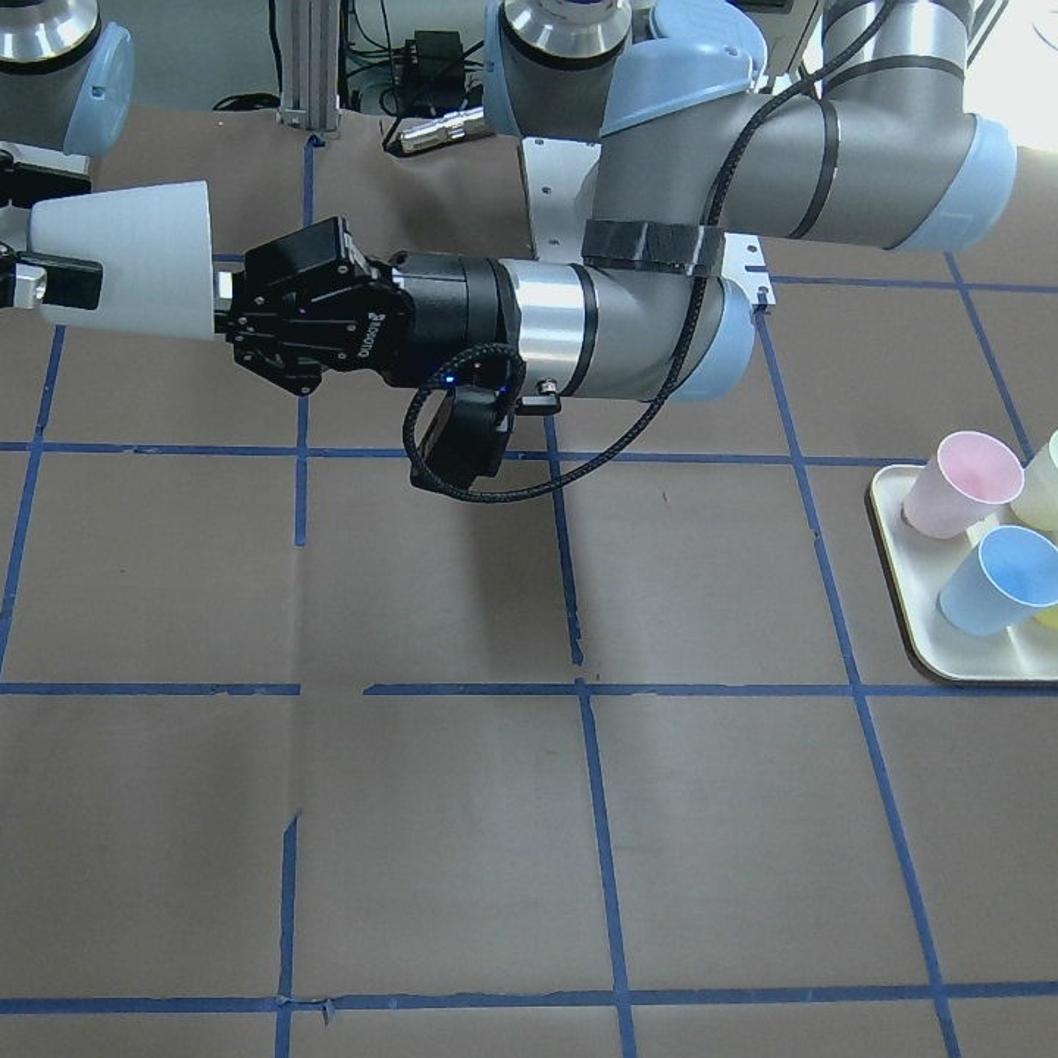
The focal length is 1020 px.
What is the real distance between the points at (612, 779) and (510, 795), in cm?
8.4
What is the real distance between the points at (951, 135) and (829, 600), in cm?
46.6
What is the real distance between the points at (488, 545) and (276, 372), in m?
0.392
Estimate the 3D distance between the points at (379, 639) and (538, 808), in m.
0.192
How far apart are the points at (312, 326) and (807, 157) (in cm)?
27.9
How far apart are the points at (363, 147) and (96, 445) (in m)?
0.484
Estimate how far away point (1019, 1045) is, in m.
0.743
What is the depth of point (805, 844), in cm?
80.5
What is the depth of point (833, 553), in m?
0.942
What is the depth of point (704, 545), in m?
0.941
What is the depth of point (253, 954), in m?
0.746
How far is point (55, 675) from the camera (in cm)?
84.9
